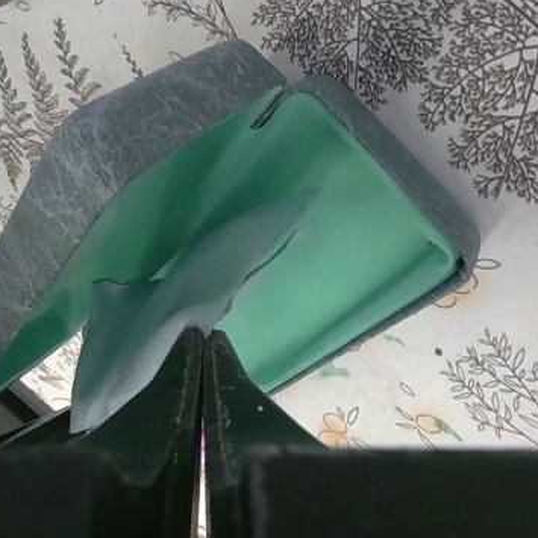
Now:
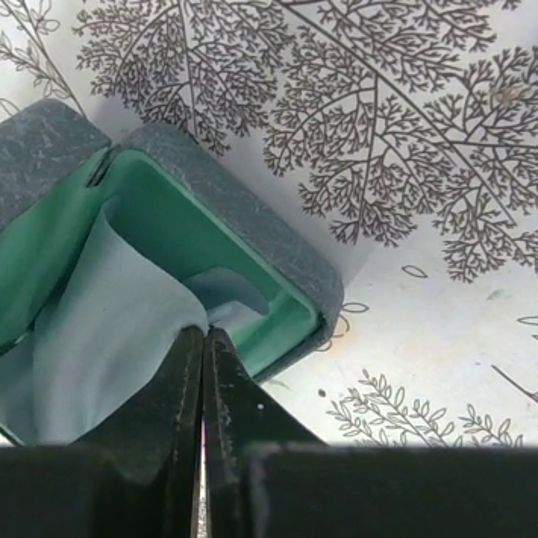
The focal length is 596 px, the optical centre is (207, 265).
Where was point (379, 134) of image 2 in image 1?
[537, 90]
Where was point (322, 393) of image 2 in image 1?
[438, 351]
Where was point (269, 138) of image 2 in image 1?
[426, 93]
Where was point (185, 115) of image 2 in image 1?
[348, 70]
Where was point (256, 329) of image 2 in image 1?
[388, 277]
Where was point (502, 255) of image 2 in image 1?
out of view
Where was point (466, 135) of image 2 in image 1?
out of view
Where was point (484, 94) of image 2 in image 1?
out of view
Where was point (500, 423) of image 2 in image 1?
out of view
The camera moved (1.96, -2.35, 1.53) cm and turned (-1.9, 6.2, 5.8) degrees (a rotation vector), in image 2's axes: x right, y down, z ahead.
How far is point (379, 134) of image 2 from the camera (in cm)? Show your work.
Match in image 1: (537, 90)
Lens distortion: small
Corrected for the turn = (537, 90) rotated by (1.9, -6.2, -5.8) degrees = (441, 50)
Shift in y = 50 - 134 = -84 px
Pixels from centre = 50 - 265 = -215 px
Depth = (focal length · move down - pixels from centre · move ahead) / shift = (596 · (-2.35) - (-215) · 1.53) / (-84) = (-1400.6 - (-328.95)) / (-84) = -1071.65 / (-84) = 12.8 cm
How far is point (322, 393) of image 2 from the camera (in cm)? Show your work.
Match in image 1: (438, 351)
Lens distortion: small
Corrected for the turn = (438, 351) rotated by (1.9, -6.2, -5.8) degrees = (372, 309)
Shift in y = 309 - 393 = -84 px
Pixels from centre = 309 - 265 = 44 px
Depth = (focal length · move down - pixels from centre · move ahead) / shift = (596 · (-2.35) - 44 · 1.53) / (-84) = (-1400.6 - 67.32) / (-84) = -1467.92 / (-84) = 17.5 cm
